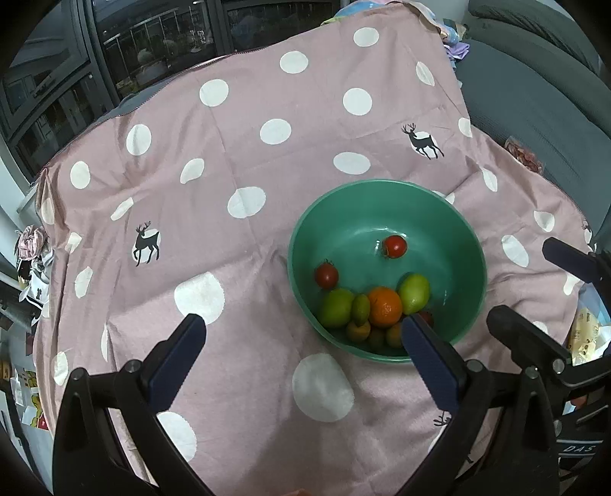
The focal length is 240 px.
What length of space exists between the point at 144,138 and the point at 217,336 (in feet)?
1.496

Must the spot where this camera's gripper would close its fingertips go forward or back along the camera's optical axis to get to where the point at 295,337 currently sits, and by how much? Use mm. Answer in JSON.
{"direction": "forward", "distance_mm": 95}

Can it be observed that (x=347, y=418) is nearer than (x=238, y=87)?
Yes

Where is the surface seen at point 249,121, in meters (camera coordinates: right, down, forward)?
(-0.127, -0.284, 0.453)

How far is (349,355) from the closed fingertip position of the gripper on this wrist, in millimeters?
127

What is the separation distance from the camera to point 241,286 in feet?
0.903

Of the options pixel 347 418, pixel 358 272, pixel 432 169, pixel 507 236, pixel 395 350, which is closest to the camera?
pixel 347 418

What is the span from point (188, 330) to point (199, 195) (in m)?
0.368

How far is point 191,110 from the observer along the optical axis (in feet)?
1.336

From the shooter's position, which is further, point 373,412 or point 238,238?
point 238,238

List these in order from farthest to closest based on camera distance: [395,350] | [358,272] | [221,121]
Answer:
[221,121]
[358,272]
[395,350]

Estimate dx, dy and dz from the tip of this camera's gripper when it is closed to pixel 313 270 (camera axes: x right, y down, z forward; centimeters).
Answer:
(0.8, -1.0, 14.4)

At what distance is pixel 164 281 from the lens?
0.980ft

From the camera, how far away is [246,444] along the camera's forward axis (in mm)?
178

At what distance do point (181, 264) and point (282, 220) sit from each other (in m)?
0.168

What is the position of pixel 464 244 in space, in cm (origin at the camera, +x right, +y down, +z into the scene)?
(18.1, -0.6, 22.5)

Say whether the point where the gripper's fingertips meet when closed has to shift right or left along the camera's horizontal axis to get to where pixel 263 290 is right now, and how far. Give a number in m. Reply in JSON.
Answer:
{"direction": "left", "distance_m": 0.049}

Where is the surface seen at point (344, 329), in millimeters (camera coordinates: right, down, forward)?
(40, 85, 235)

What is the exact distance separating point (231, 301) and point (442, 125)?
56.8 centimetres

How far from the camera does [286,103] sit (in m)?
0.452

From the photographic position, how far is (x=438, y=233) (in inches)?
10.35

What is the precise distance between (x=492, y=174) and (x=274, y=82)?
0.541 metres

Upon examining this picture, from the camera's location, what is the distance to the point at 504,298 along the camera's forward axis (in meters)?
0.237

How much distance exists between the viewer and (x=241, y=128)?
1.488ft

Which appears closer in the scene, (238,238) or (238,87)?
(238,238)

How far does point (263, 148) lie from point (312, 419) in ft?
1.525

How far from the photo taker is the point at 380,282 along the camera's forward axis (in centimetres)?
27.4
